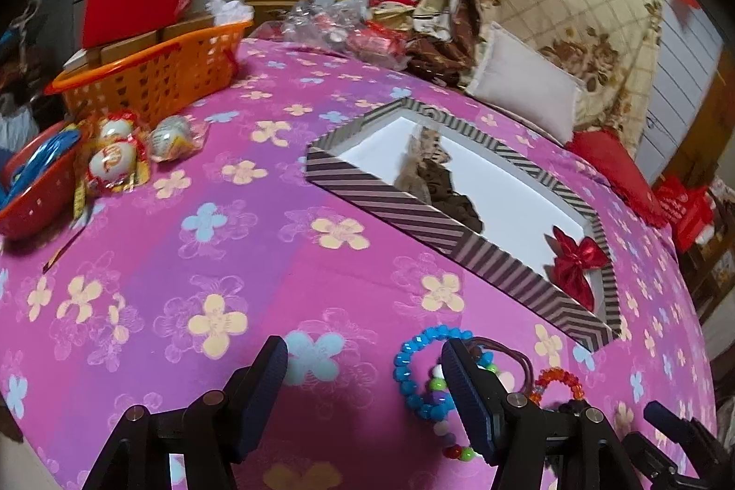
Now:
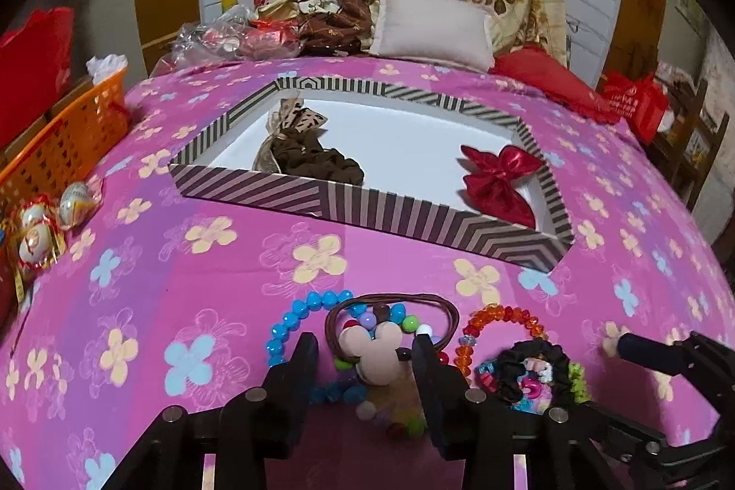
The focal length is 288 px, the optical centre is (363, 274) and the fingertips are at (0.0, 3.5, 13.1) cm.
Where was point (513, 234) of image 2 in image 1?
[584, 317]
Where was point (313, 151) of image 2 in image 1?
[448, 191]
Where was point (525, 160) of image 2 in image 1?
[596, 254]
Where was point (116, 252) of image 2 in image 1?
[221, 209]
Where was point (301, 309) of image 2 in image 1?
[433, 336]
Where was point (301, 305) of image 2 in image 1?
[433, 332]
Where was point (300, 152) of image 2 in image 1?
[444, 190]
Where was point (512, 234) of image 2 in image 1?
[583, 317]
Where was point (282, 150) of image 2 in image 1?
[428, 182]
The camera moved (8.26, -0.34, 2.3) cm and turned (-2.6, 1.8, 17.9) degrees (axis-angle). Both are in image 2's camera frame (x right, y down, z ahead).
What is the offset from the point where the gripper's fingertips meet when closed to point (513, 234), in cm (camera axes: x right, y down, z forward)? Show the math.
Same point in image 1: (584, 317)
Lens distortion: too large to triangulate
Depth by eye: about 17.0 cm
Right of the camera: about 9.9 cm
Down from the camera: about -2.6 cm
From the fingertips = (right, down, depth) - fingertips = (9.9, -2.6, 17.0) - (0.0, 3.5, 13.1) = (9.9, -6.1, 3.9) cm
Is that point where the fingertips would close? no
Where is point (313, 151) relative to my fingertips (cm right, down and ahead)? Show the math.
Same point in image 1: (448, 191)
Lens distortion: too large to triangulate
Depth by eye: about 22.4 cm
Right of the camera: about -4.2 cm
Down from the camera: about -10.3 cm
From the fingertips = (right, down, depth) - fingertips = (-4.2, -10.3, 22.4) - (0.0, 3.5, 13.1) = (-4.2, -13.8, 9.3) cm
Is that point where the fingertips would close? no
